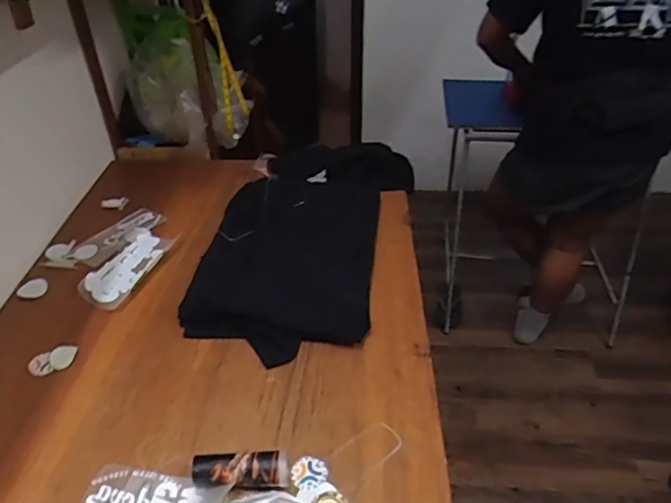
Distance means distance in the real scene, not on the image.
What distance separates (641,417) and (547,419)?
0.320m

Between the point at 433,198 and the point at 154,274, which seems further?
the point at 433,198

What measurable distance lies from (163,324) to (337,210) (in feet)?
1.821

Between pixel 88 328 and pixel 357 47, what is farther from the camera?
pixel 357 47

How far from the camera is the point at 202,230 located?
1354 millimetres

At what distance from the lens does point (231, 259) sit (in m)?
1.214

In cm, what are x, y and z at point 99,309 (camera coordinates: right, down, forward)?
(-50.3, 12.3, 113.8)

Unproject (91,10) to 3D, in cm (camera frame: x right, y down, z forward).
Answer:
(-67.0, -66.1, 146.4)

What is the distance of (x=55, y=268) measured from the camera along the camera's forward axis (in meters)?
1.235

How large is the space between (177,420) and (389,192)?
0.819 metres

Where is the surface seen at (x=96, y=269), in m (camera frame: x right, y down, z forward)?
(-0.553, 0.043, 1.237)

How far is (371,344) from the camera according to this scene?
1.069 metres

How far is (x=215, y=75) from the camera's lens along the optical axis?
1537 mm

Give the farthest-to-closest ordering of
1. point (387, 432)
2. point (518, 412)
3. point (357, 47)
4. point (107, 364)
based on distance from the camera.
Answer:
point (357, 47) → point (518, 412) → point (107, 364) → point (387, 432)

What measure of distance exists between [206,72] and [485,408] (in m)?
1.431

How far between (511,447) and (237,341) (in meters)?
1.173

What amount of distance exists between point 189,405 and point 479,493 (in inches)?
42.49

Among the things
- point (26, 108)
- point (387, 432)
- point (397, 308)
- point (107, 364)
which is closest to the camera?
point (387, 432)

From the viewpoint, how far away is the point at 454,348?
210.8 centimetres

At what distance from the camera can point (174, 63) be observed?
5.531 feet

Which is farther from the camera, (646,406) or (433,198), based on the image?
(433,198)

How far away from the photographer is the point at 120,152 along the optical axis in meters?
1.641

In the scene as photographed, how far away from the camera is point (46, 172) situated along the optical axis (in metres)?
1.371
